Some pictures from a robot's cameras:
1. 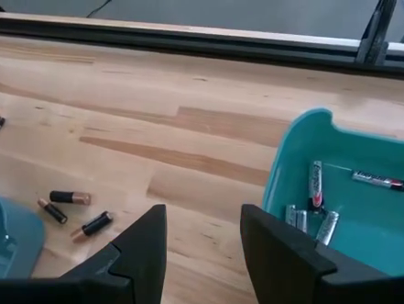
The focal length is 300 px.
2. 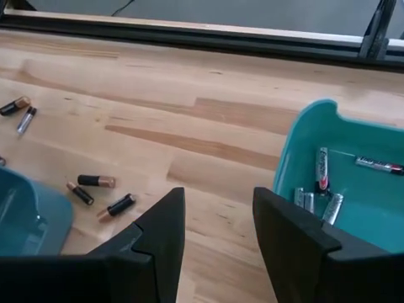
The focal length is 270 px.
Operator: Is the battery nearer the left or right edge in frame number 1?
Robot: right
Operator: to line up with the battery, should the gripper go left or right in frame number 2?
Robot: right
